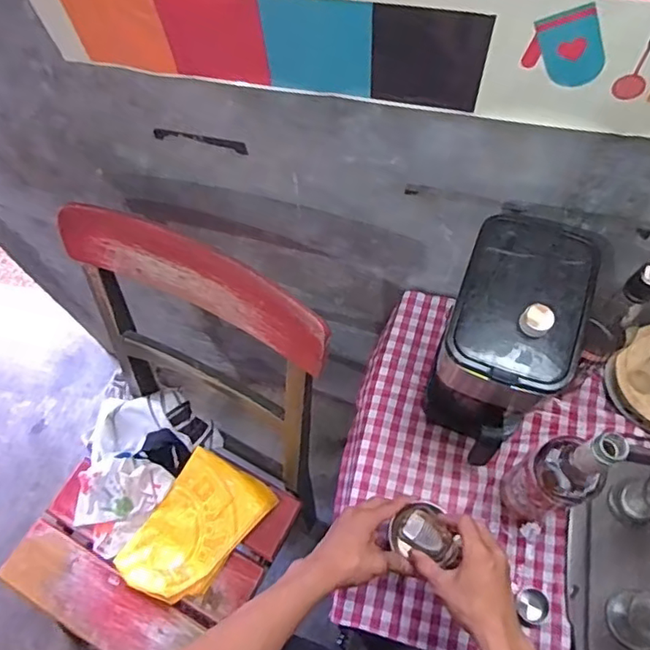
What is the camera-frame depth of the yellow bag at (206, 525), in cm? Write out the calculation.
Edge pixels: (241, 469), (148, 595)
Real span parallel to the image plane ~ 27.3 cm
Span in the image = sqrt((241 - 148)**2 + (595 - 469)**2) = 157 px
Focal length ~ 560 px
Depth = focal length * real span / span in the image = 560 * 27.3 / 157 = 97.4 cm
